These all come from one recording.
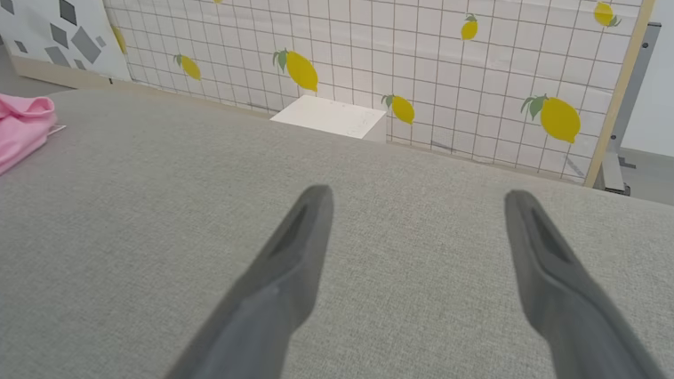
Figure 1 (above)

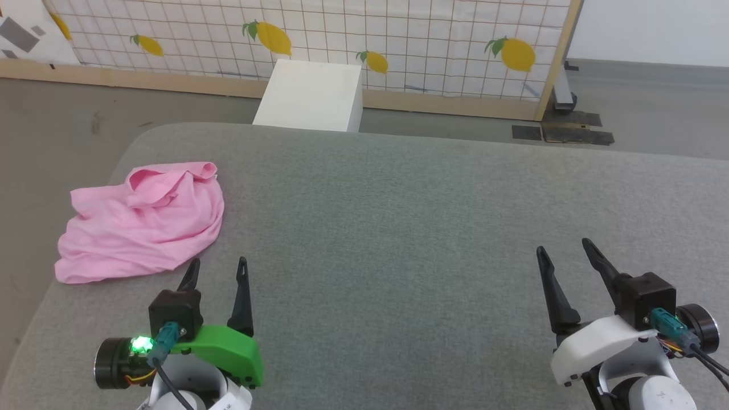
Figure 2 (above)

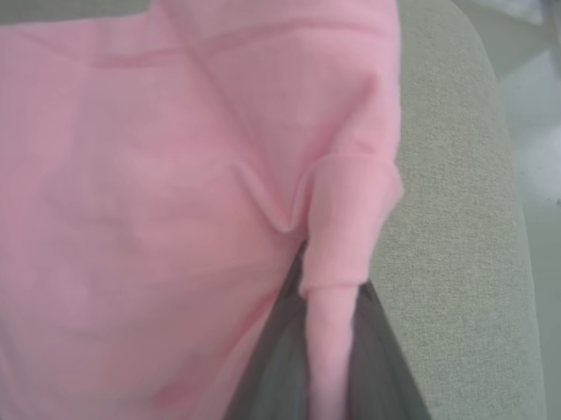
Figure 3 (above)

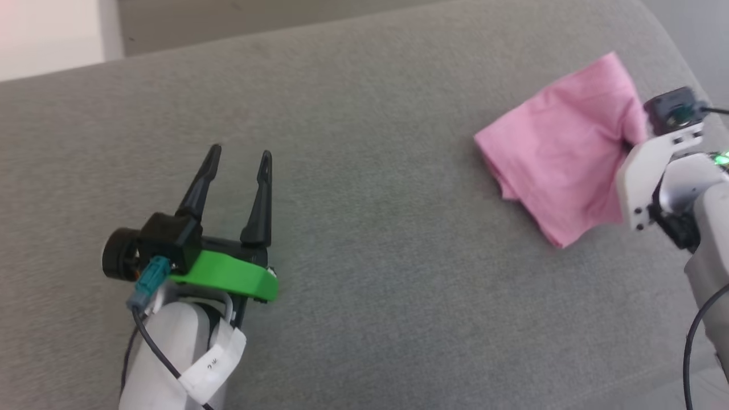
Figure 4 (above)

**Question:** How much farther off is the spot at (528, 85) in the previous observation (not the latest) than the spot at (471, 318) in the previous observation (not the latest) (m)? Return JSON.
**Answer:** {"estimate_m": 0.616}

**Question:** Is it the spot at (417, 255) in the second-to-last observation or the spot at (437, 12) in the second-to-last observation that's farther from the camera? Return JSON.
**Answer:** {"estimate": "spot at (437, 12) in the second-to-last observation"}

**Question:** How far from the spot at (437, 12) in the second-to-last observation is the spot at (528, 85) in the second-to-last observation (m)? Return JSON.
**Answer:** {"estimate_m": 0.766}

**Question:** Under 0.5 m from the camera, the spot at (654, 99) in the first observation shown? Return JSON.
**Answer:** {"estimate": false}

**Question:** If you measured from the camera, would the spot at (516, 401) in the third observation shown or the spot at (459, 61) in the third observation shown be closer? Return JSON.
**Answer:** {"estimate": "spot at (516, 401) in the third observation shown"}

